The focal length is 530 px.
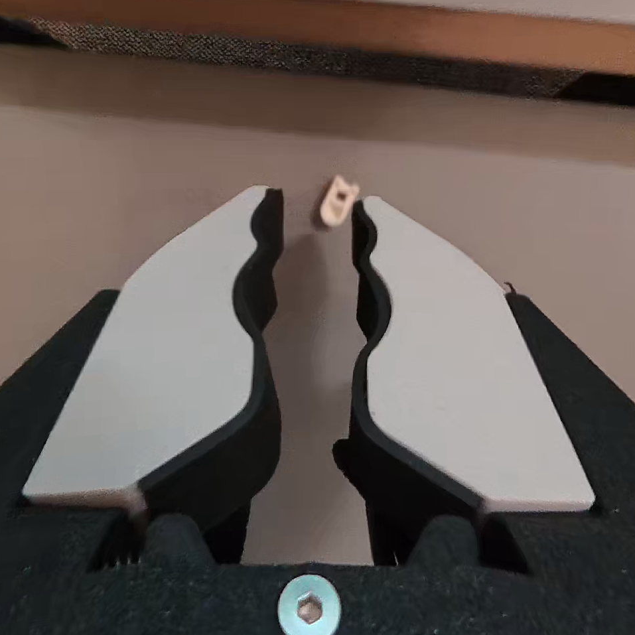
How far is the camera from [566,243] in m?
0.16

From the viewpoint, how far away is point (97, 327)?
0.09m

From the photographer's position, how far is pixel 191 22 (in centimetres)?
13.1

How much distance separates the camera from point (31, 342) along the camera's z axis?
0.18 m

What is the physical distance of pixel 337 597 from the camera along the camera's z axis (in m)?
0.06

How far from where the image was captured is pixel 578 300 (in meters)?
0.17

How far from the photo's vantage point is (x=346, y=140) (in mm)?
161

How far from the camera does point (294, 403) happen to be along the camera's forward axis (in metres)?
0.18

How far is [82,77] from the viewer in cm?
16.5
